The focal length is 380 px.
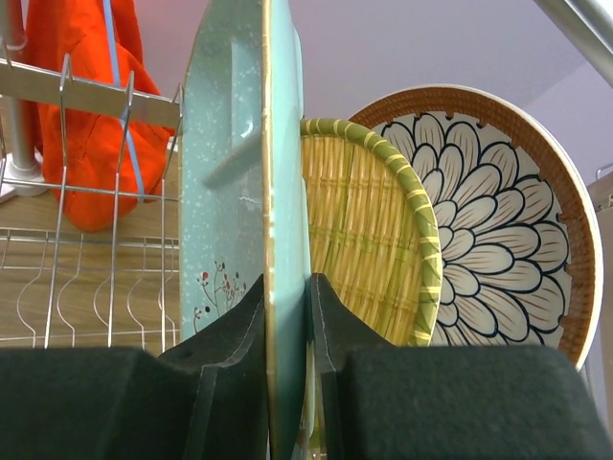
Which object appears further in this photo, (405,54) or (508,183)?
(405,54)

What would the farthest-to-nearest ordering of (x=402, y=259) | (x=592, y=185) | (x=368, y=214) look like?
(x=592, y=185) → (x=368, y=214) → (x=402, y=259)

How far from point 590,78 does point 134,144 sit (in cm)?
60.8

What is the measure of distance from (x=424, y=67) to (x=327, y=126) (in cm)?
41.5

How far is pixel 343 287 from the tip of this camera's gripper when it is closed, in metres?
0.054

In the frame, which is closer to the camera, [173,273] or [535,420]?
[535,420]

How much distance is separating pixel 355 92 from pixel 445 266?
43.9 centimetres

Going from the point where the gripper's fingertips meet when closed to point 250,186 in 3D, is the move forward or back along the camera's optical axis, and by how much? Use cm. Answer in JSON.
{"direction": "forward", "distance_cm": 4.5}

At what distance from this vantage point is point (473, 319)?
197mm

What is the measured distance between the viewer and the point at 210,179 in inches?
8.43

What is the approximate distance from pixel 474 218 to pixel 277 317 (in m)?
0.144

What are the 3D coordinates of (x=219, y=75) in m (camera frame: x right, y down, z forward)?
(-0.049, -0.087, 0.207)

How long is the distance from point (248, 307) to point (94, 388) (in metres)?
0.071

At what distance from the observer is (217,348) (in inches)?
3.05

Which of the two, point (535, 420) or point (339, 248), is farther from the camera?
point (339, 248)

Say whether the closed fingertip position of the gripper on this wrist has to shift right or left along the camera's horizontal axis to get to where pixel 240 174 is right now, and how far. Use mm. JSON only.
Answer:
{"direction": "left", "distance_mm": 30}

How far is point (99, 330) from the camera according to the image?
0.494 metres

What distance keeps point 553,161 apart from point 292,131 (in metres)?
0.107

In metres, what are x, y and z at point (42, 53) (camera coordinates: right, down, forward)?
(-0.237, -0.159, 0.331)

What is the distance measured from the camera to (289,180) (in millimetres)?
125

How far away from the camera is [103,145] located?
11.30 inches

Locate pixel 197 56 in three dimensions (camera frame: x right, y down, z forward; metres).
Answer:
(-0.062, -0.097, 0.206)

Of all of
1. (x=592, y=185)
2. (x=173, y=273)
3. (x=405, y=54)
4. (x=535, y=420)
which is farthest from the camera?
(x=173, y=273)

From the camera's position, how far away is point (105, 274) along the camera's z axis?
0.524 meters

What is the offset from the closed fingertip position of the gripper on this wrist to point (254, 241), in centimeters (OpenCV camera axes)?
(-2.2, -1.5, 4.1)

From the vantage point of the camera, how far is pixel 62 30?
0.969 feet

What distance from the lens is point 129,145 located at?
0.895ft
